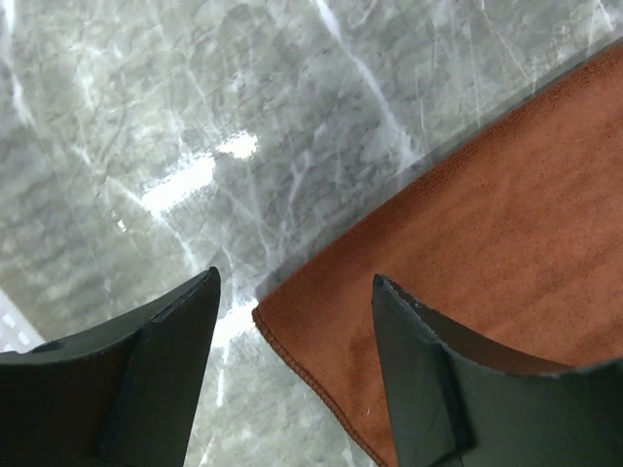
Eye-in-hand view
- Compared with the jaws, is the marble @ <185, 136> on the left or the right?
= left
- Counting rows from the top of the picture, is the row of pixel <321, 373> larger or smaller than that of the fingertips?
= larger
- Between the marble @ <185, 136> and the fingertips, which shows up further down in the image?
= the fingertips
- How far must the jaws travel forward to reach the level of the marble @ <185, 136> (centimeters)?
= 7.0
